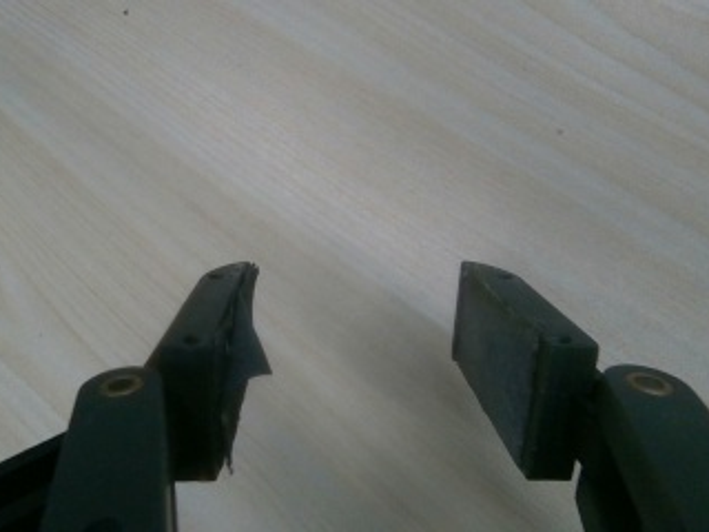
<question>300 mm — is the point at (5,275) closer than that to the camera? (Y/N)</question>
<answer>Y</answer>
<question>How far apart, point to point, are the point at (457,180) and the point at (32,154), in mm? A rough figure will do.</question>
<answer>187</answer>
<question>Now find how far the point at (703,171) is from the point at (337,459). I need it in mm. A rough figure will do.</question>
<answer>160</answer>
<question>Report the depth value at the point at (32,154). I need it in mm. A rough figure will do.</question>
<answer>205</answer>
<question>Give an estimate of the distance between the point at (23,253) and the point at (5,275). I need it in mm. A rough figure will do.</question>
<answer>12</answer>
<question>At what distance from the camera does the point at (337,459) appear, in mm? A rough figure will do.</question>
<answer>167</answer>
